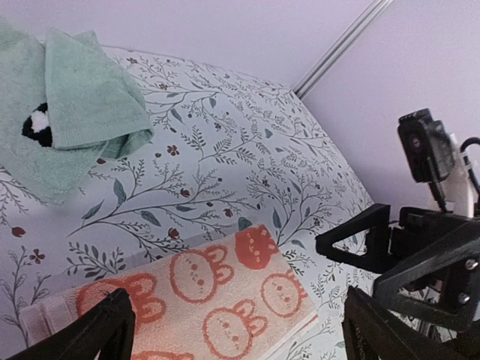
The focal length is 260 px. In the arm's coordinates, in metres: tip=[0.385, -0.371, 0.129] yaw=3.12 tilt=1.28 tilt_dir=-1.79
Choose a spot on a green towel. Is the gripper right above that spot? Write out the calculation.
Green towel: at (97, 116)
Where the gripper would land: (157, 332)
Gap right in the image ≈ -0.108 m
Gap up in the image ≈ 0.167 m
Image right, in the arm's axes = (cos(yaw), sin(yaw)) = (cos(3.12), sin(3.12)) = (-1.000, 0.022)
Image up, in the arm's axes = (-sin(yaw), cos(yaw)) = (-0.022, -1.000)
Move = gap right × image right + gap up × image up = -0.108 × (-1.000, 0.022) + 0.167 × (-0.022, -1.000) = (0.104, -0.169) m
New position = tip + move = (0.385, -0.371) + (0.104, -0.169) = (0.489, -0.540) m
Length of the move = √(0.104² + (-0.169)²) = 0.198 m
Lined up (within 0.02 m)? 0.198 ≥ 0.02, so no
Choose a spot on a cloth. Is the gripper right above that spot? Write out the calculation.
Cloth: at (229, 295)
Where the gripper would land: (157, 332)
Gap right in the image ≈ 0.062 m
Gap up in the image ≈ 0.044 m
Image right, in the arm's axes = (cos(yaw), sin(yaw)) = (cos(3.12), sin(3.12)) = (-1.000, 0.022)
Image up, in the arm's axes = (-sin(yaw), cos(yaw)) = (-0.022, -1.000)
Move = gap right × image right + gap up × image up = 0.062 × (-1.000, 0.022) + 0.044 × (-0.022, -1.000) = (-0.063, -0.043) m
New position = tip + move = (0.385, -0.371) + (-0.063, -0.043) = (0.322, -0.414) m
Length of the move = √((-0.063)² + (-0.043)²) = 0.076 m
Lined up (within 0.02 m)? 0.076 ≥ 0.02, so no
